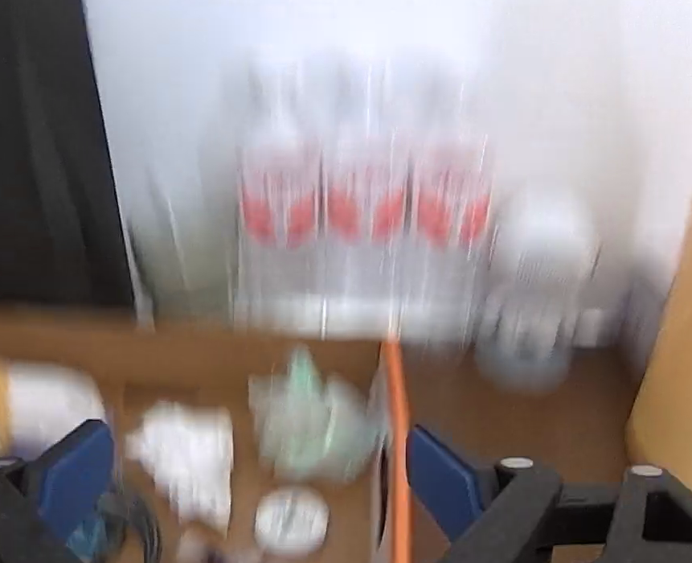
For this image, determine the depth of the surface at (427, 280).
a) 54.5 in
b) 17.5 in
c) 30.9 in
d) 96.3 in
b)
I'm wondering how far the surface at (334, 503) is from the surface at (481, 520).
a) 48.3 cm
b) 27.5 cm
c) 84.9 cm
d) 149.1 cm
b)
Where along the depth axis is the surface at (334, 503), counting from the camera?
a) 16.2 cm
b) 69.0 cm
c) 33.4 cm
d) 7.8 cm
c)
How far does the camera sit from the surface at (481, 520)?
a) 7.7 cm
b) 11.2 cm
a)
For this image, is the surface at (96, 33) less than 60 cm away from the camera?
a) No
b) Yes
b)
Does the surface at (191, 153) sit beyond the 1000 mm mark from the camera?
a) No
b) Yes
a)
